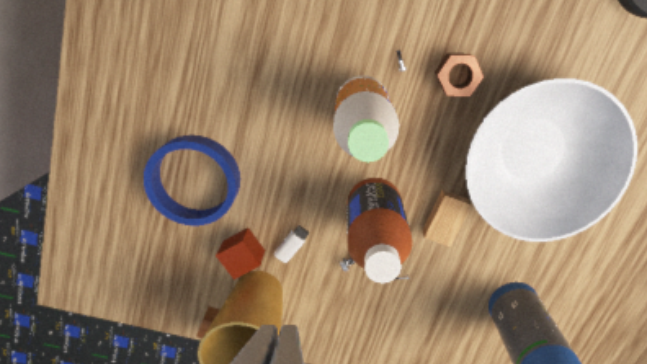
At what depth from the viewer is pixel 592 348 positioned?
0.592 m

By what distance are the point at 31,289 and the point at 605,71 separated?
5.551 feet

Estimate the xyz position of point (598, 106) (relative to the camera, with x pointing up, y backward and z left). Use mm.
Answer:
(73, -454, -268)

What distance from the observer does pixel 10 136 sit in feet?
2.537

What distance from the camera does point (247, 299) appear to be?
50.6cm

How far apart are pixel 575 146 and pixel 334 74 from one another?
0.264 metres

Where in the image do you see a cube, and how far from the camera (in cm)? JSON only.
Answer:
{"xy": [240, 253], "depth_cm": 52.5}

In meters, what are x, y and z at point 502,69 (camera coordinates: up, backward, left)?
(0.113, -0.476, -0.180)

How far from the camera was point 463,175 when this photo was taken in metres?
0.518

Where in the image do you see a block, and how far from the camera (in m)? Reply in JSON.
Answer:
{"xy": [446, 217], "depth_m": 0.518}

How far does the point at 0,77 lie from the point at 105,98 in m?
0.307

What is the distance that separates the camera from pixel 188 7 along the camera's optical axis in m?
0.473

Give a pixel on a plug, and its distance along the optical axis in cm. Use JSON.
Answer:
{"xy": [291, 244], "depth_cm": 54.3}

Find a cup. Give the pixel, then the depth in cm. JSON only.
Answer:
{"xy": [240, 307], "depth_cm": 49.0}

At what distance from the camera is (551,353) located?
0.448 m

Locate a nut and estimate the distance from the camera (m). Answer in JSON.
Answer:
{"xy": [471, 79], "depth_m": 0.466}

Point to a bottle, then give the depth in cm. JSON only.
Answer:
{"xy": [365, 118], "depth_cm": 37.2}

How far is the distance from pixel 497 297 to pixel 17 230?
1467mm

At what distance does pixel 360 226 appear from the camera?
0.436 metres

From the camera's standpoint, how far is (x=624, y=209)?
0.523 meters
